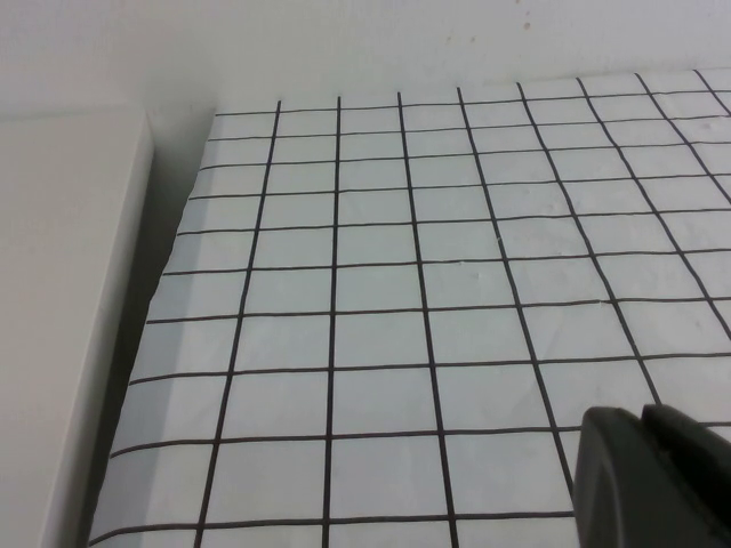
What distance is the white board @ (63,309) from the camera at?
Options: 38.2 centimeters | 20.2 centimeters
38.2 centimeters
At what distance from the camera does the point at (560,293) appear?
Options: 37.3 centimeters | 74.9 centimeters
37.3 centimeters
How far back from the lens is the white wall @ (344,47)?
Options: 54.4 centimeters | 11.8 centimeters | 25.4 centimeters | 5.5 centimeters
54.4 centimeters
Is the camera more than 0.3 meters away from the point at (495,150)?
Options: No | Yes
Yes
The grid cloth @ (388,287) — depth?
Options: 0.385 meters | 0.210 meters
0.385 meters
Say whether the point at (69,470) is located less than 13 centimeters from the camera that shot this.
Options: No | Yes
No
